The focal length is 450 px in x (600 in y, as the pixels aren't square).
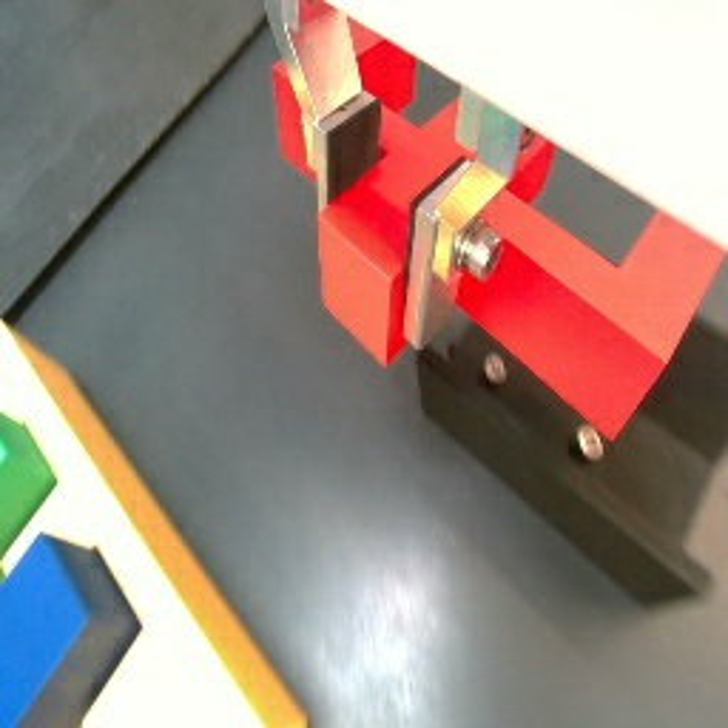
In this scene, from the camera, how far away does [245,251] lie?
30.2 cm

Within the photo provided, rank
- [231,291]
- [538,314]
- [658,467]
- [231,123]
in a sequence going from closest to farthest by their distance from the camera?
[538,314]
[658,467]
[231,291]
[231,123]

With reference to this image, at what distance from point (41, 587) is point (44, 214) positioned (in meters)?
0.245

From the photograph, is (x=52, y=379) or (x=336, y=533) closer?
(x=336, y=533)

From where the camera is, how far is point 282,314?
0.278 m

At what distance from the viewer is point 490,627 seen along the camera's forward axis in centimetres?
19.8

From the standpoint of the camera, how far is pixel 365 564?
0.715 ft

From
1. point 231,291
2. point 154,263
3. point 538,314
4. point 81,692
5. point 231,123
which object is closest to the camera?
point 538,314

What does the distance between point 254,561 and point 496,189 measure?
180 mm

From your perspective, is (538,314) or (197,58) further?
(197,58)

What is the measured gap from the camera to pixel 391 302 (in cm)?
13.5

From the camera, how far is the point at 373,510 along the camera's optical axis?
0.741ft

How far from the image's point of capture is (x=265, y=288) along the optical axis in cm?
28.8

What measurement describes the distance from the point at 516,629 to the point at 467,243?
14.3cm

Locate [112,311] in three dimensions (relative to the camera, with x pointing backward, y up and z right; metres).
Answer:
(-0.308, 0.029, -0.170)

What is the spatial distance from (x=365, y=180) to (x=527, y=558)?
147 millimetres

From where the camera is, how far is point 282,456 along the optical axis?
0.806 feet

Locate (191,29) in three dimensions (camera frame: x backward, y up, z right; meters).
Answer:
(-0.354, 0.203, -0.131)

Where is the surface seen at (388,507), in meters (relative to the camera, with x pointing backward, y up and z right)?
(-0.225, -0.053, 0.016)

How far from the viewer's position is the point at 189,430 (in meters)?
0.263

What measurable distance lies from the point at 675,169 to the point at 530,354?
8.8 cm

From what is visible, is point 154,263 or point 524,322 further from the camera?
point 154,263

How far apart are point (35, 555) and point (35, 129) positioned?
0.856 feet
